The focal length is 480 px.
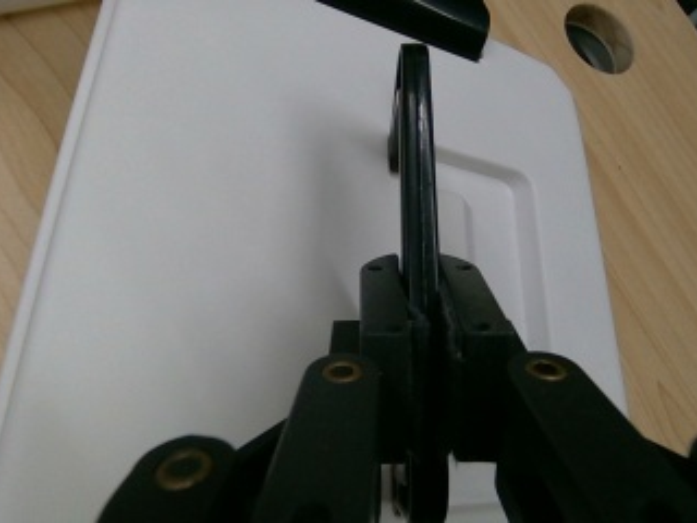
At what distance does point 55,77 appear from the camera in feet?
0.62

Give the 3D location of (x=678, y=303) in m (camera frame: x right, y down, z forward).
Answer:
(0.170, 0.022, 0.232)

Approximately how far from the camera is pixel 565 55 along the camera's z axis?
26.5 centimetres

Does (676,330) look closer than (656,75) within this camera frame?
Yes

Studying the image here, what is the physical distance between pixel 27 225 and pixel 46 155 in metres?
0.03

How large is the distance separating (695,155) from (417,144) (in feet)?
0.83

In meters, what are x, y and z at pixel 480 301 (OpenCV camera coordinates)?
(0.024, 0.007, 0.087)

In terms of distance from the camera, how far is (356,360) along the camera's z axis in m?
0.07

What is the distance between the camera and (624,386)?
0.21m

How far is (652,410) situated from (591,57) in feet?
0.68

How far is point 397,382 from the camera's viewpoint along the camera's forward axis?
0.08m

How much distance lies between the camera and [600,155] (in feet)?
0.81

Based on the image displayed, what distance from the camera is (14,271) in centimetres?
16.8

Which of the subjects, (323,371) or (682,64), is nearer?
(323,371)

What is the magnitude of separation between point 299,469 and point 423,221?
0.06 metres

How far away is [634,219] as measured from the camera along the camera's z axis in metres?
0.24

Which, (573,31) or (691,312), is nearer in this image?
(691,312)
